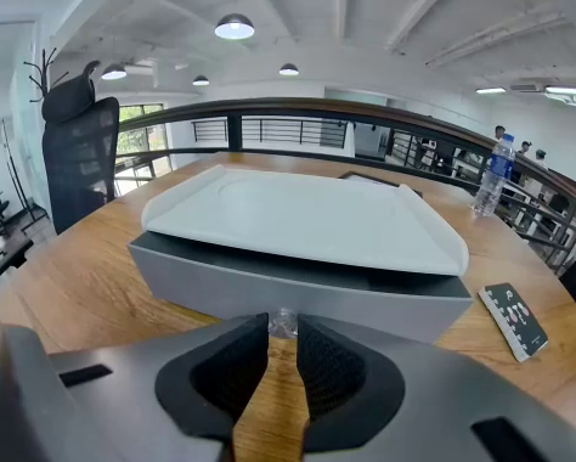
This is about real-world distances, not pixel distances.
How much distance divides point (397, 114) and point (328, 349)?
81.6cm

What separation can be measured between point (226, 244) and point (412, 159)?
17.628 ft

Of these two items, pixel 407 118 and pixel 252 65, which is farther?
pixel 252 65

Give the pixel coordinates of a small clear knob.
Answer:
(282,319)

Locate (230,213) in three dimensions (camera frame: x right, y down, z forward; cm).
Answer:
(-4.7, -1.4, 14.5)

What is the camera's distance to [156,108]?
476.5cm

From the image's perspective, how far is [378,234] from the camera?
0.431 feet

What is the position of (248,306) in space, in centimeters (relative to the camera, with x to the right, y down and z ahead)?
(-2.7, 5.3, 12.1)

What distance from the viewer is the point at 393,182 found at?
46.9 cm

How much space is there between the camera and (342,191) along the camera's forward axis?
179mm

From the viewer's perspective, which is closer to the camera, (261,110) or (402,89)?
(261,110)

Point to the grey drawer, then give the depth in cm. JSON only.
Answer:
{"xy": [298, 283], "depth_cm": 10.8}

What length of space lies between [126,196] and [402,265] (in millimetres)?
498

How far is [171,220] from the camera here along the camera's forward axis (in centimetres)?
13.4

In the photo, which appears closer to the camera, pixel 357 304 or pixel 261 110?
pixel 357 304

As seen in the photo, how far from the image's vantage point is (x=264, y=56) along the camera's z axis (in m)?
4.173

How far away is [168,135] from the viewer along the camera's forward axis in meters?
5.168

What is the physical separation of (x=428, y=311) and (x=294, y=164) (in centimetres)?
53.3

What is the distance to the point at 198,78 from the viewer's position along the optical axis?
172.75 inches
